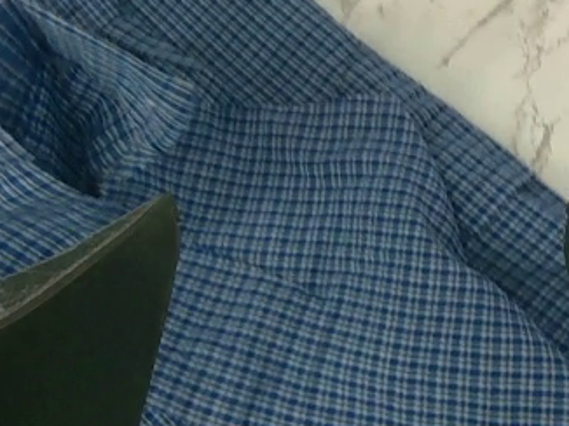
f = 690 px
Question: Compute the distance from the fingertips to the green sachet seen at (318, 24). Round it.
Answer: no green sachet visible

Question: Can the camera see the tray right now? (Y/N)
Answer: N

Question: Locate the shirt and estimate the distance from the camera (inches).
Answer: (349, 280), 14 in

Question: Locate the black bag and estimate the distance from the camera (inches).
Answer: can't see any black bag

